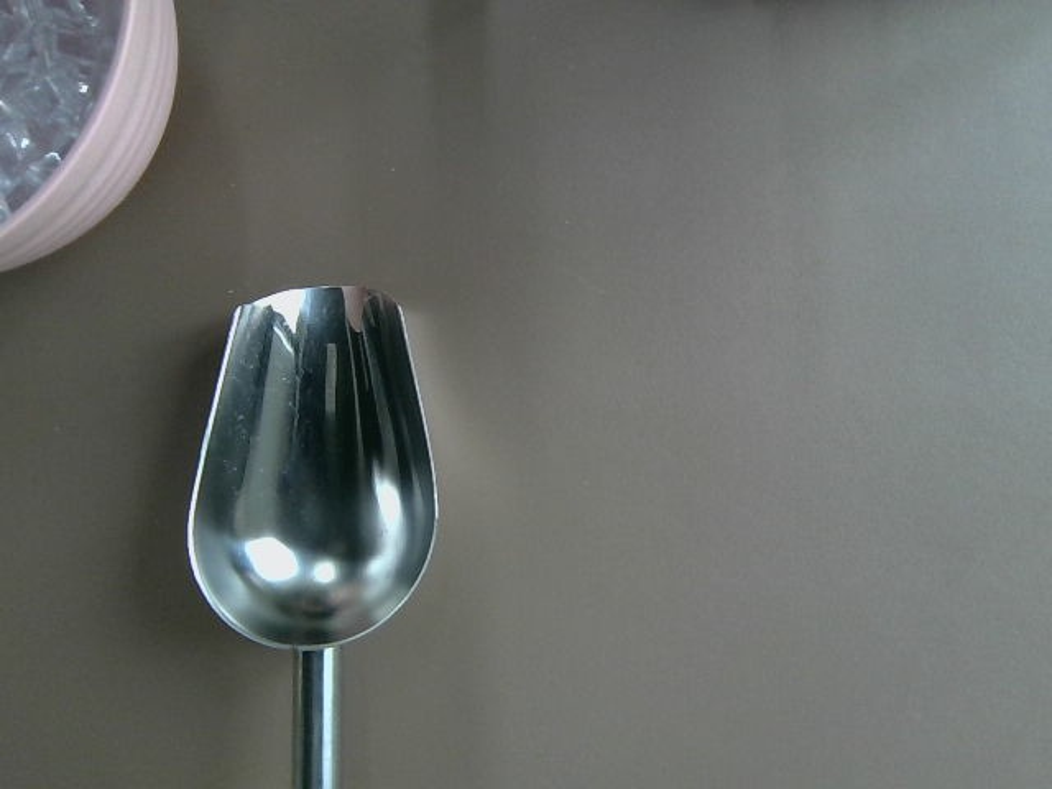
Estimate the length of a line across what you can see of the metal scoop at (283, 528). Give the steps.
Actual size ≈ 9.7 cm
Opposite edges: (191, 511), (429, 556)
Size in pixels = √((429 - 191)² + (556 - 511)²) = 242 px
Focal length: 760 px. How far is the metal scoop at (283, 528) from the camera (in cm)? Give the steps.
Depth = focal length × actual size / size in pixels = 760 × 9.7 / 242 = 30.5 cm
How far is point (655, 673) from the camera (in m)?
0.334
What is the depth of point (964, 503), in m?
0.330
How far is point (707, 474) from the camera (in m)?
0.333
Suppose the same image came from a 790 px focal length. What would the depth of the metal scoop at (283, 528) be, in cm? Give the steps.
Depth = focal length × actual size / size in pixels = 790 × 9.7 / 242 = 31.7 cm
